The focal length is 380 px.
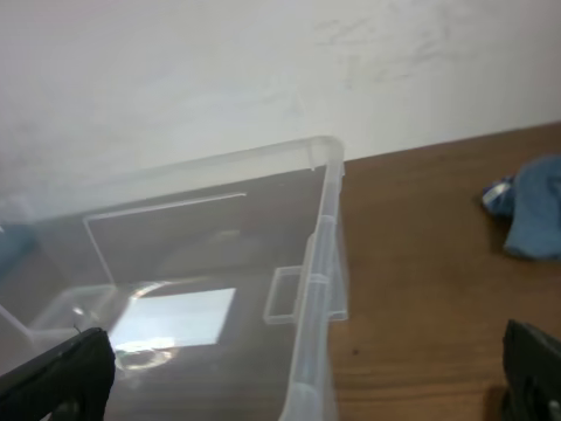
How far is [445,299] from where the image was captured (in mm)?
315

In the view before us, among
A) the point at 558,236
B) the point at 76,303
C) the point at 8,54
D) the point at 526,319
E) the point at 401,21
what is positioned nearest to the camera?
the point at 526,319

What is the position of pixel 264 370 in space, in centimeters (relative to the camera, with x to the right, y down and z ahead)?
(-1.2, 12.7, 30.2)

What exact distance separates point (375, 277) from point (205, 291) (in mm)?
181

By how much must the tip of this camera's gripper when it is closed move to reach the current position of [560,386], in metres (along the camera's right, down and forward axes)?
(0.050, -0.001, -0.025)

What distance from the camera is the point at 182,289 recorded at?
42.4cm

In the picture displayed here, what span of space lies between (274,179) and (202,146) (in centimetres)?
31.9

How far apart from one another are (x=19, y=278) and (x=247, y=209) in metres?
0.268

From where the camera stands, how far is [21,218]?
431 mm

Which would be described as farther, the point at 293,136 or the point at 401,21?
the point at 293,136

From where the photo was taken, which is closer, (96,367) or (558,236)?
(96,367)

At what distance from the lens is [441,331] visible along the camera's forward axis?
0.290 meters

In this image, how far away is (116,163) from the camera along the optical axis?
2.235ft

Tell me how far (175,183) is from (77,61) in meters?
0.356

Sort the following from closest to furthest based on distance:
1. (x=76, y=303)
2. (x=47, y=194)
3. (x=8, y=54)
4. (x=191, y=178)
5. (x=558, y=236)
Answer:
1. (x=558, y=236)
2. (x=191, y=178)
3. (x=47, y=194)
4. (x=76, y=303)
5. (x=8, y=54)

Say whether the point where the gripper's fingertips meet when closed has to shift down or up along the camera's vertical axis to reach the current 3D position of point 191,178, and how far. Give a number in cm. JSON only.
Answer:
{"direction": "up", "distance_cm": 6.7}

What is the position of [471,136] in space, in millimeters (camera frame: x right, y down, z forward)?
(295, -115, 573)

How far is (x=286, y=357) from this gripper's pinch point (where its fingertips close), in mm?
229

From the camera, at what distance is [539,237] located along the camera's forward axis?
317 millimetres

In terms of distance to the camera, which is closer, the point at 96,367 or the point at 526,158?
the point at 96,367

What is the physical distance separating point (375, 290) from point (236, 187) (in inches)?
6.48

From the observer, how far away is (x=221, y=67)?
0.571m

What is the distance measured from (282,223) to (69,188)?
234mm

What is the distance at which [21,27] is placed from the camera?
57.5 centimetres

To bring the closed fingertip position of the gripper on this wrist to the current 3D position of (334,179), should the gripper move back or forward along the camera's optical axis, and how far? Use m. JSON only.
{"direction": "forward", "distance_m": 0.159}

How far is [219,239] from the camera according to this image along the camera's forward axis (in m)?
0.411

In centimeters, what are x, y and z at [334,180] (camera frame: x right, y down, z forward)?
(3.6, -2.0, 25.2)
